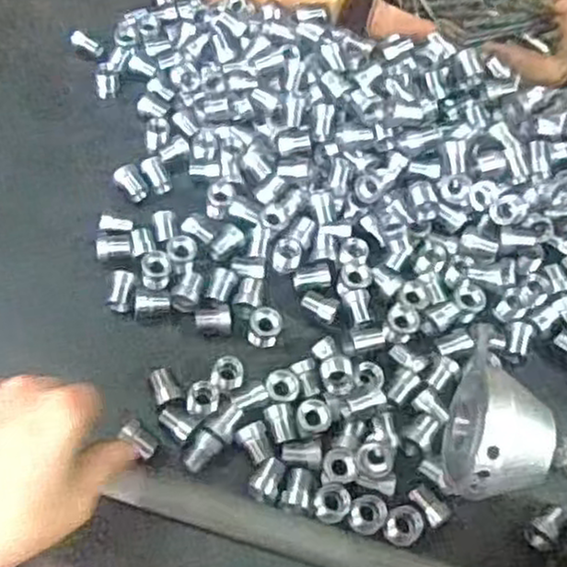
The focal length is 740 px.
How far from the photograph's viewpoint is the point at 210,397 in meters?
0.464

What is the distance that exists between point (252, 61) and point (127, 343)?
0.242 m

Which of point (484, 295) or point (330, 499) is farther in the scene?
point (484, 295)

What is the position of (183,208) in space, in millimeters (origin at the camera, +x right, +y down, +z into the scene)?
(-73, -55, 531)

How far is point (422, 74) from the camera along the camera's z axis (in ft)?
1.907

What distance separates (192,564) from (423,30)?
43.9 cm

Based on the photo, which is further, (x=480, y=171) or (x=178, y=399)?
(x=480, y=171)

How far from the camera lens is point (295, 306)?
1.680 feet

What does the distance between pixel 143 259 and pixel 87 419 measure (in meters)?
0.169

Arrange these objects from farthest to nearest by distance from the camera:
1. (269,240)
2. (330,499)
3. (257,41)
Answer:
1. (257,41)
2. (269,240)
3. (330,499)

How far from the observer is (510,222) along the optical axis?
0.546 m

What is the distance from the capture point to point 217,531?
433mm

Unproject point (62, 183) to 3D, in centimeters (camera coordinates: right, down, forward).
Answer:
(-16.6, -7.5, 53.7)

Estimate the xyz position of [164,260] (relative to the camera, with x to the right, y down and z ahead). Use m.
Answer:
(-0.082, -0.016, 0.499)

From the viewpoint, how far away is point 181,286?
49.4 cm

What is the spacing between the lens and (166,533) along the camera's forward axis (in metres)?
0.426

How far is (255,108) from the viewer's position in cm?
56.3

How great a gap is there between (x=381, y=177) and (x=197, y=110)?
151 millimetres

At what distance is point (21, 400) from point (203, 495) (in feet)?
0.505

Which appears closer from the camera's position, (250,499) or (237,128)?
(250,499)

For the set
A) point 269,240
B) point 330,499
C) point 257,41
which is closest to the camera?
point 330,499

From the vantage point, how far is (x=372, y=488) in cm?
44.4

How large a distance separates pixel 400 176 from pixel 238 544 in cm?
27.8
